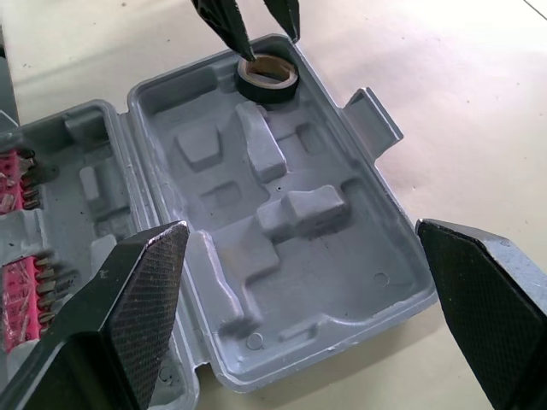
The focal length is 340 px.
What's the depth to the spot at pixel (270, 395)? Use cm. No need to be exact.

16 centimeters

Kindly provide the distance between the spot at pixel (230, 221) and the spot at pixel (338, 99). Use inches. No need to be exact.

4 inches

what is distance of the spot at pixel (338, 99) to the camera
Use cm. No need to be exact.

23 centimeters

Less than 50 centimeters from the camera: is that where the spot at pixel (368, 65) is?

yes

